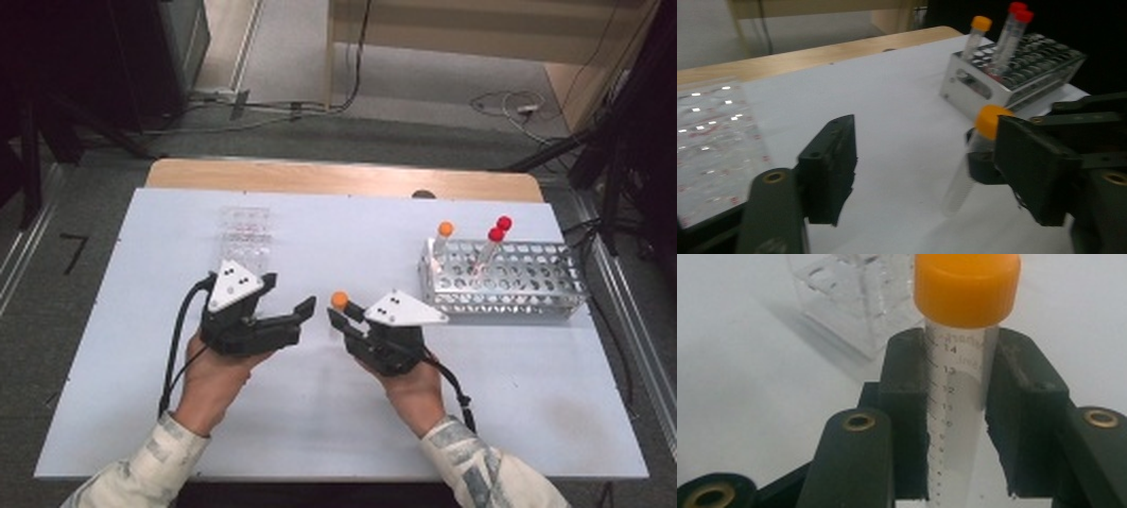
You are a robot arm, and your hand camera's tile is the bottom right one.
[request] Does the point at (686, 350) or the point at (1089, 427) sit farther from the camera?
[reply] the point at (686, 350)
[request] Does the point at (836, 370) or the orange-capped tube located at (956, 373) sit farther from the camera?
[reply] the point at (836, 370)
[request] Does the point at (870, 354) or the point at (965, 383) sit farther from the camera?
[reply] the point at (870, 354)
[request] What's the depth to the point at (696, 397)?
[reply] about 0.24 meters
